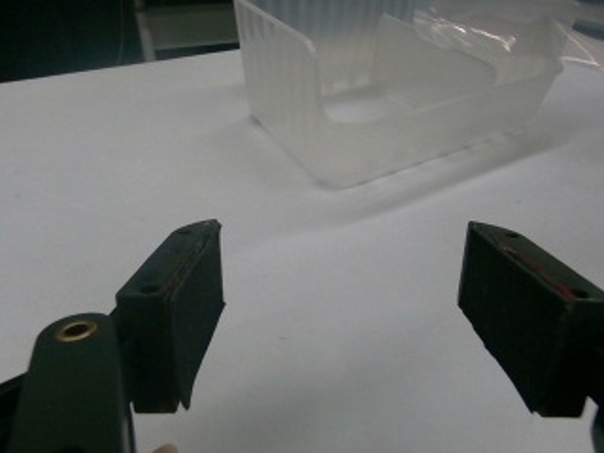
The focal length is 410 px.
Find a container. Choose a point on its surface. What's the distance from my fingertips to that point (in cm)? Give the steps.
Where the fingertips would meet: pixel (337, 254), depth: about 11.4 cm
Container: pixel (384, 85), depth: about 37.8 cm
Ahead = object depth - fingertip depth = 37.8 - 11.4 = 26.4 cm
Right of the fingertips: about 6.6 cm
Down from the fingertips: about -13.8 cm
Total distance = sqrt(ahead^2 + right^2 + down^2) = sqrt(26.4^2 + 6.6^2 + (-13.8)^2) = 30.5 cm
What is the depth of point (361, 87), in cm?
38.5
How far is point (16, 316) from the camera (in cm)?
19.6
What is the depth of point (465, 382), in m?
0.180
